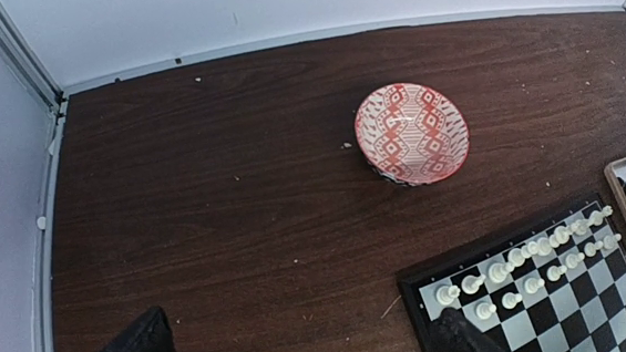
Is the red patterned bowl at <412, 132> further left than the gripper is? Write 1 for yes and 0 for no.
0

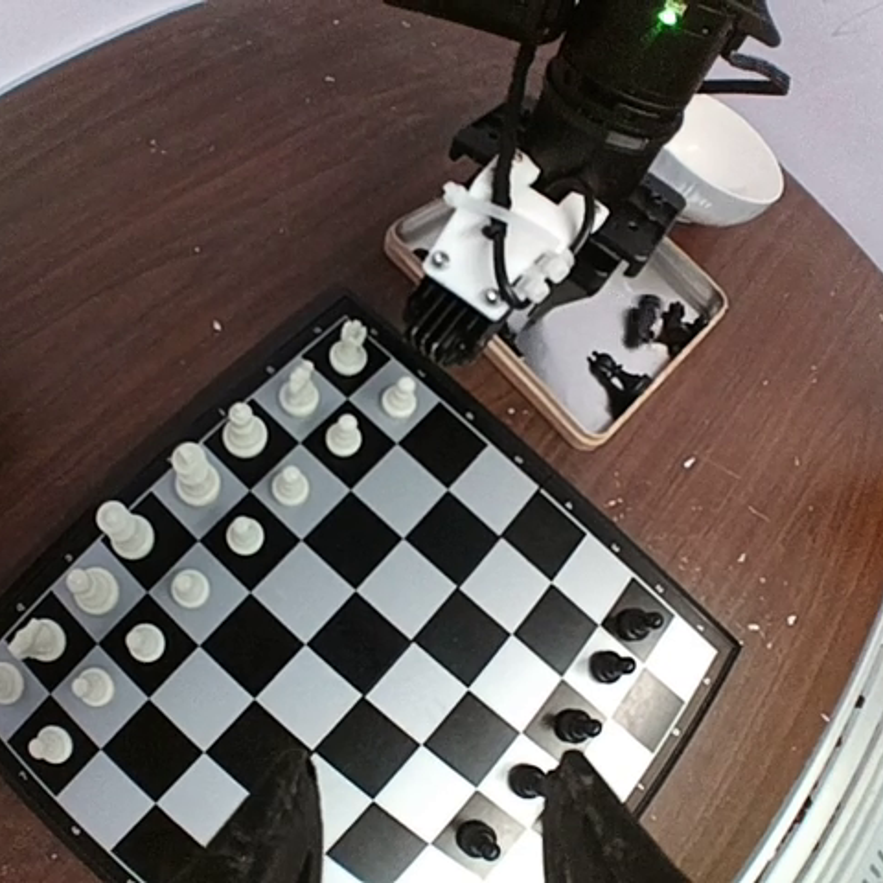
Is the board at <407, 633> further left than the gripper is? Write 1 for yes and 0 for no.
1

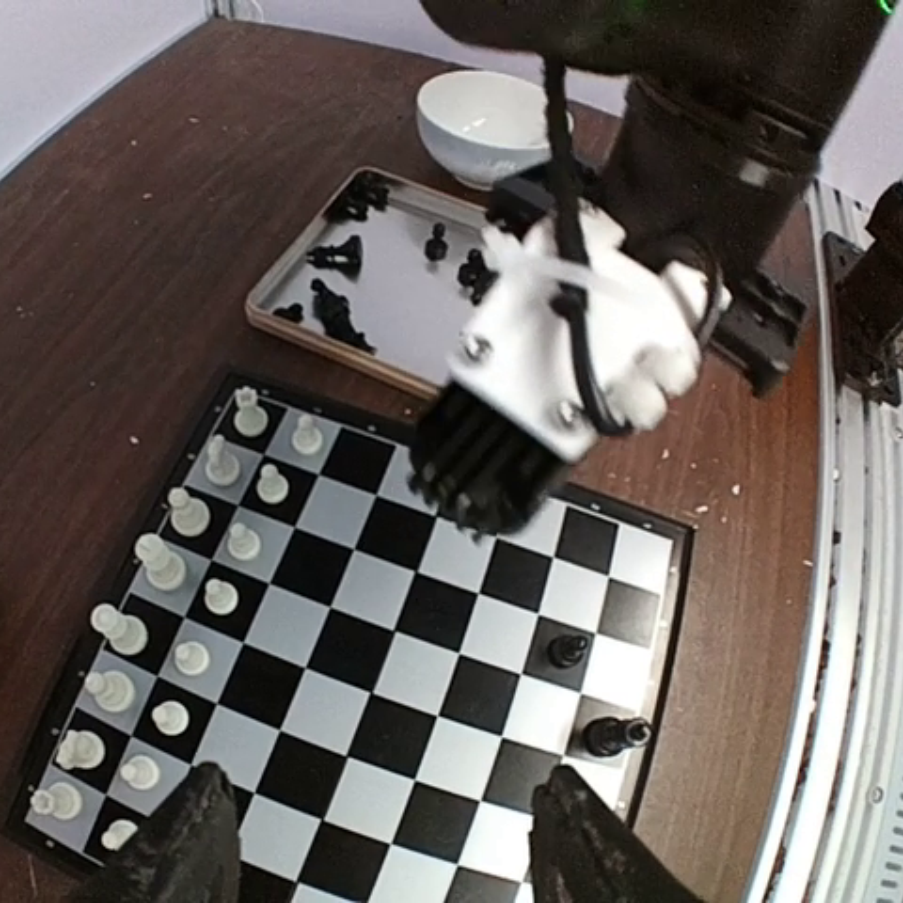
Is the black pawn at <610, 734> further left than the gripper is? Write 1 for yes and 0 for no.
0

